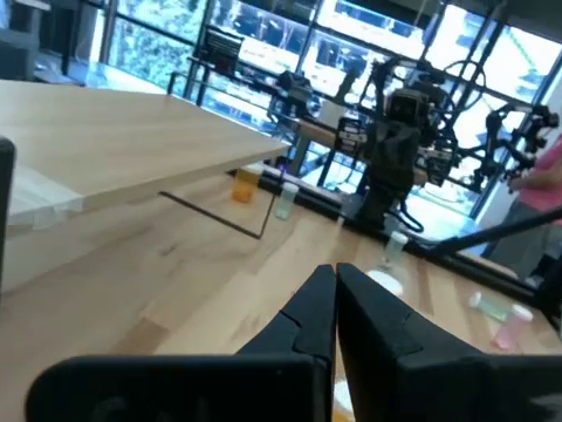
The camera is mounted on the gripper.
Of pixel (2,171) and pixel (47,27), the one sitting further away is pixel (47,27).
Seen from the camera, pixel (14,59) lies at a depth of 3.00 metres.
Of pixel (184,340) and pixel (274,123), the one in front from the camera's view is pixel (184,340).
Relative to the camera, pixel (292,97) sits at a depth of 3.86 metres.
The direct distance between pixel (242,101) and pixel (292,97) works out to 0.54 metres.
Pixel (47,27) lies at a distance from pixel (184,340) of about 4.28 metres.
